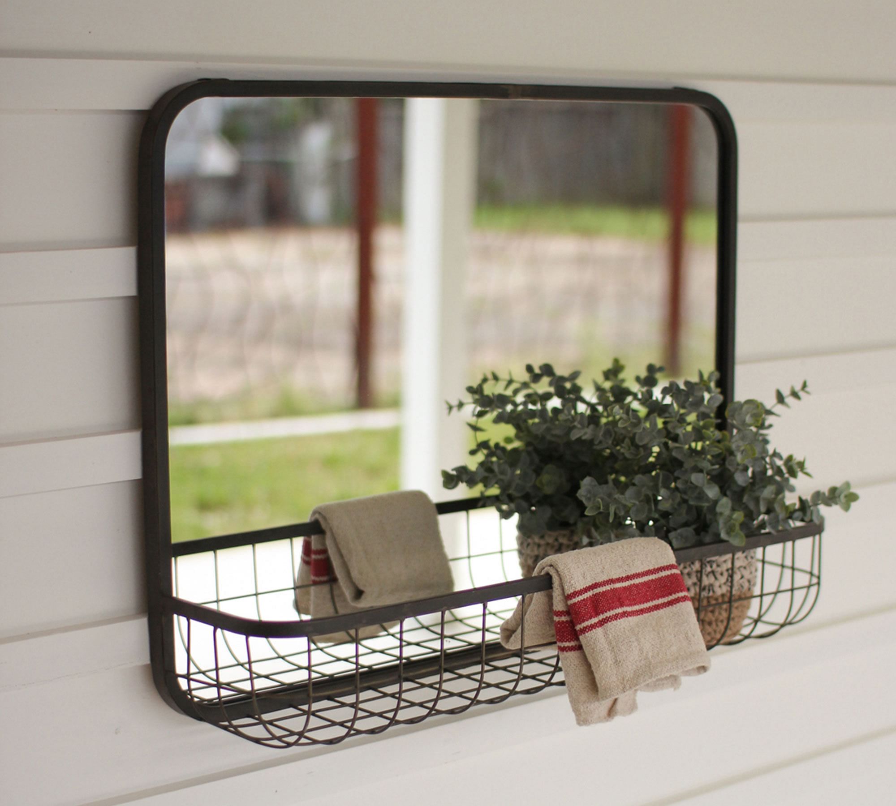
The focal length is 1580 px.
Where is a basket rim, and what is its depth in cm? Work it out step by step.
Position in the image: (432, 602)
Edge pixels: (163, 610), (821, 530)
Size in pixels = √((821 − 163)² + (610 − 530)²) = 663 px
Actual size ≈ 54.2 cm
Depth = focal length × actual size ÷ size in pixels = 1580 × 54.2 ÷ 663 = 129.2 cm
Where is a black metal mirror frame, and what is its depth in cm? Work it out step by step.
Position in the image: (156, 276)
Edge pixels: (142, 387), (702, 92)
Size in pixels = √((702 − 142)² + (387 − 92)²) = 633 px
Actual size ≈ 53.2 cm
Depth = focal length × actual size ÷ size in pixels = 1580 × 53.2 ÷ 633 = 132.8 cm
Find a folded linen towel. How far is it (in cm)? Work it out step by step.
Position in the image: (613, 625)
Edge pixels: (520, 602), (705, 648)
Size in pixels = √((705 − 520)² + (648 − 602)²) = 191 px
Actual size ≈ 16.1 cm
Depth = focal length × actual size ÷ size in pixels = 1580 × 16.1 ÷ 191 = 133.2 cm
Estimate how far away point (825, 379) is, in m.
1.698
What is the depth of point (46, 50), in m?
1.261
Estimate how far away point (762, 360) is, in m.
1.652
